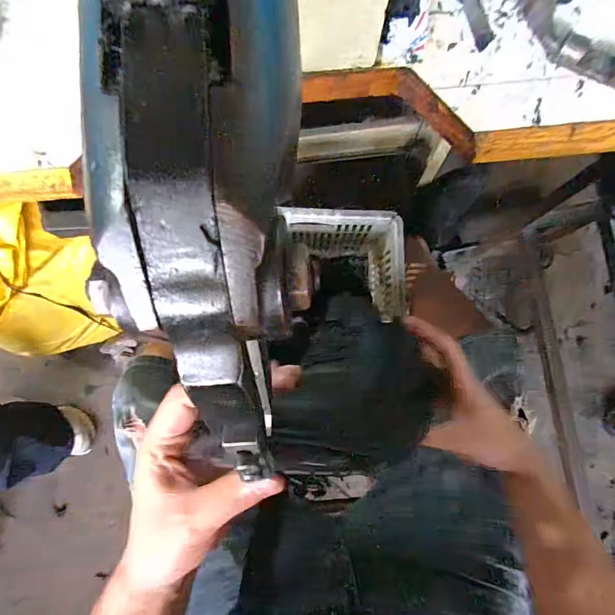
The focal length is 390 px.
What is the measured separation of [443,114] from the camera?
1.288 feet

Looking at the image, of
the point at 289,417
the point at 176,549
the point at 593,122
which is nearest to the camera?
the point at 176,549

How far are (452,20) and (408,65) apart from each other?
6.2cm

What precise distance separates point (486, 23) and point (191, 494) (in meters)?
0.476

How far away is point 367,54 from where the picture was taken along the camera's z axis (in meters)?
0.364

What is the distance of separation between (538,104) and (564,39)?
0.170ft

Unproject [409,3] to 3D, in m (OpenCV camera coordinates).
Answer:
(0.086, -0.255, 0.353)

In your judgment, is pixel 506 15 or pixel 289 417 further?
pixel 289 417

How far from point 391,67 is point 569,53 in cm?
15.3

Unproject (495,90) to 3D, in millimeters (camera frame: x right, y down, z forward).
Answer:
(174, -199, 383)

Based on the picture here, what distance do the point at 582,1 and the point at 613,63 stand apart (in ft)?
0.256

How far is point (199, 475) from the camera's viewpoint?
227 mm

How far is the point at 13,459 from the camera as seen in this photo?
0.757m

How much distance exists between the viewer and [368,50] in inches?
14.19

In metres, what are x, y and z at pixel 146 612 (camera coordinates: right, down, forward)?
(-0.107, 0.203, 0.242)

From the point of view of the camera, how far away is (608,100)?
376 millimetres

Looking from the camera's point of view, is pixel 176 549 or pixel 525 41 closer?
pixel 176 549

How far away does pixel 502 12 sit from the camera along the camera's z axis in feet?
1.292

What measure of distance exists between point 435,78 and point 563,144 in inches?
5.41

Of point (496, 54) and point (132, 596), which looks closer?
point (132, 596)

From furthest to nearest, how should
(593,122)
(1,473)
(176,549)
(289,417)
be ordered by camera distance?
(1,473), (289,417), (593,122), (176,549)

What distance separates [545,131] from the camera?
38.0cm

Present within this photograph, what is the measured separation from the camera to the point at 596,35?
39.1 centimetres
